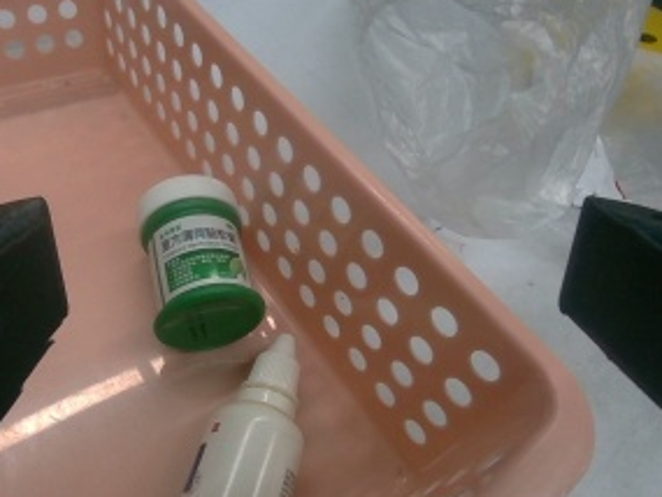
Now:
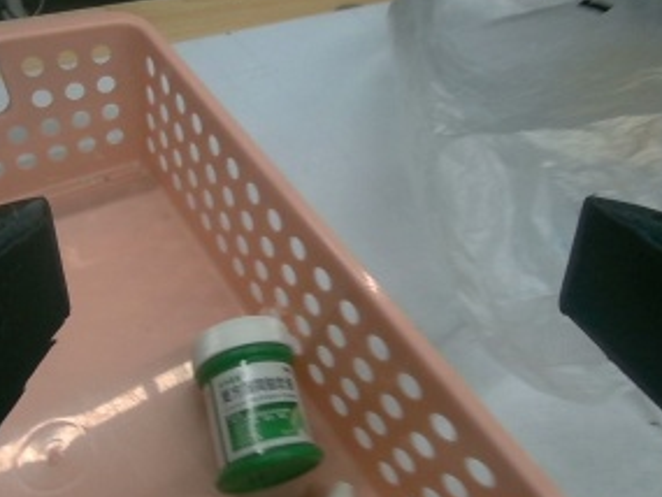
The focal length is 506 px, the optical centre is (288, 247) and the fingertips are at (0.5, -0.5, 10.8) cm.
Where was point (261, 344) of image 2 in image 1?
[203, 199]
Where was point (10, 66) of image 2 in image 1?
out of view
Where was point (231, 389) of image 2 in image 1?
[170, 238]
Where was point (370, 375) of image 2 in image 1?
[326, 235]
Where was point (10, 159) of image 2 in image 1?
out of view
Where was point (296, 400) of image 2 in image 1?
[237, 254]
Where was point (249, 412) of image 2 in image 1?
[187, 256]
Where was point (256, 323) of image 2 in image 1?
[200, 182]
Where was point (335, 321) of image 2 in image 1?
[293, 188]
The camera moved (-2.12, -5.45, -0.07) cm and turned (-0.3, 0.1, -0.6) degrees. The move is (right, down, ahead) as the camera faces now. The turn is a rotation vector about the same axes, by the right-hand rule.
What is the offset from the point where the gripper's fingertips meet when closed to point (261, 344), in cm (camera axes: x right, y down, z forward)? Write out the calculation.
Match in image 1: (203, 199)
Lens distortion: small
Corrected for the turn = (203, 199) rotated by (0.3, -0.1, 0.6) degrees = (203, 195)
Shift in y = 195 − 344 = -149 px
Pixels from centre = 195 − 247 = -52 px
Depth = (focal length × move down − pixels from centre × move ahead) / shift = (506 × (-5.45) − (-52) × (-0.07)) / (-149) = (-2757.7 − 3.64) / (-149) = -2761.34 / (-149) = 18.5 cm
Right of the camera = (x − centre x) × depth / focal length = (261 − 288) × 18.5 / 506 = -1.0 cm
Down from the camera = (y − centre y) × depth / focal length = (344 − 247) × 18.5 / 506 = 3.5 cm
Offset = (right, down, depth) − fingertips = (-1.0, 3.5, 18.5) − (0.5, -0.5, 10.8) = (-1.5, 4.0, 7.7) cm
Between the fingers? no
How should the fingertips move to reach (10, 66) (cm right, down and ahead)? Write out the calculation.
Match in image 1: out of view, so can't triangulate
Depth ≈ 21.2 cm
Right of the camera ≈ -11.8 cm
Down from the camera ≈ -7.7 cm
Offset = (right, down, depth) − fingertips = (-11.8, -7.7, 21.2) − (0.5, -0.5, 10.8) = (-12.3, -7.2, 10.4) cm
Between the fingers? no
